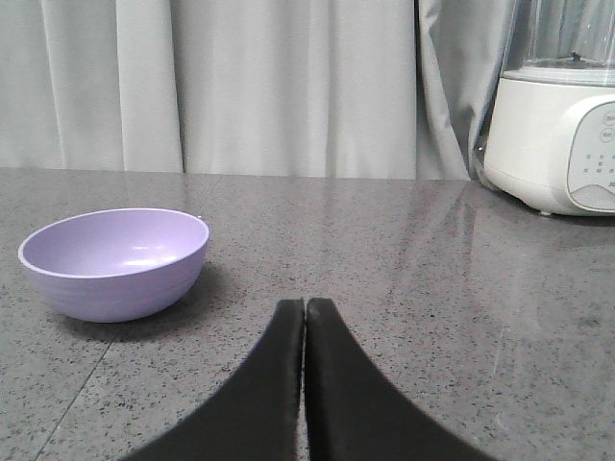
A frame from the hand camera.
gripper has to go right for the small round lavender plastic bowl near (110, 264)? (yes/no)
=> No.
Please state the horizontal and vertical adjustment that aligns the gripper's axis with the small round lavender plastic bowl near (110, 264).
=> Left: 6.5 inches, down: 4.5 inches.
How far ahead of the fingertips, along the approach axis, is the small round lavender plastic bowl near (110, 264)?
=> 10.5 inches.
